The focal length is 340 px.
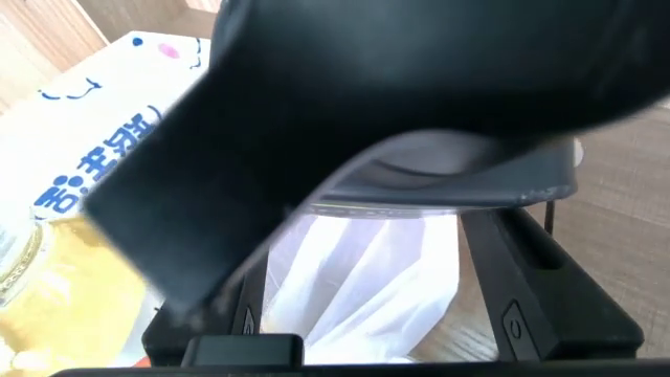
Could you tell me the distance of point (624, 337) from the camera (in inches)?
2.60

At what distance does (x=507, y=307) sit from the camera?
0.283 feet

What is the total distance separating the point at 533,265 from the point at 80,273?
0.142 metres

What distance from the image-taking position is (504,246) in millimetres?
89

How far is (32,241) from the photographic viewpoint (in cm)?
11.0

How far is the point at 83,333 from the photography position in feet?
0.388

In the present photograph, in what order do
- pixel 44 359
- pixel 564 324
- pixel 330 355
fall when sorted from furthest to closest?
pixel 330 355
pixel 44 359
pixel 564 324

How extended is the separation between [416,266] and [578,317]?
0.481 ft

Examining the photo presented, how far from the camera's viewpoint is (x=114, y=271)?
129 millimetres

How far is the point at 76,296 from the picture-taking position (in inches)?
4.62

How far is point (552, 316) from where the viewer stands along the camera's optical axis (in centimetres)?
7.0

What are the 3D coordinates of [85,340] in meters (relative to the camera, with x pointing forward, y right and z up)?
(0.119, -0.087, -0.054)

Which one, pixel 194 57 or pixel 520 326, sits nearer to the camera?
pixel 520 326

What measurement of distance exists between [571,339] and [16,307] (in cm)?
14.8

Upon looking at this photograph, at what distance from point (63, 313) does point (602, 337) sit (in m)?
0.151

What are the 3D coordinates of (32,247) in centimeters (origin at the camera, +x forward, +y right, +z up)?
(11.0, -9.7, -2.0)

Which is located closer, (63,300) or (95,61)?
(63,300)

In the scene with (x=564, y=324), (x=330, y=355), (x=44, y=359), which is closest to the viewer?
(x=564, y=324)

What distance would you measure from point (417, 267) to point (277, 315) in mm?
91

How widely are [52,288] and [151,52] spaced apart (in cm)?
13.6

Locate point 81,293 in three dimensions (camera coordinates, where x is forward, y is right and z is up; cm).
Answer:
(11.8, -8.8, -3.8)

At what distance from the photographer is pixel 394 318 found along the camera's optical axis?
19.7 cm

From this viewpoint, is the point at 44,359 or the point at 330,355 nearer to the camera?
the point at 44,359
